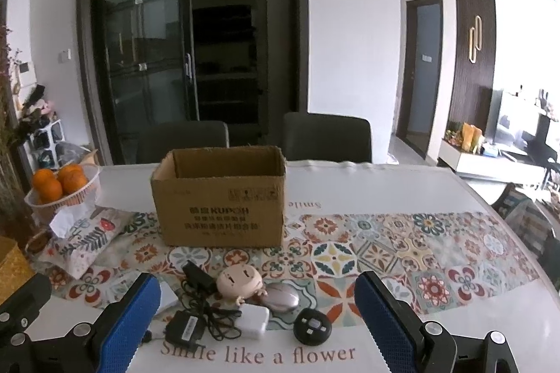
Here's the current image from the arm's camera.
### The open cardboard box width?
About 9.0 inches.

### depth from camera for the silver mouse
About 14.3 inches.

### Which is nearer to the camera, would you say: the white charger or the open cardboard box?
The white charger.

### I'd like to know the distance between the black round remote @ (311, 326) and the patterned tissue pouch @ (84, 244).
About 17.2 inches.

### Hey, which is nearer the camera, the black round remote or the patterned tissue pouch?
The black round remote.

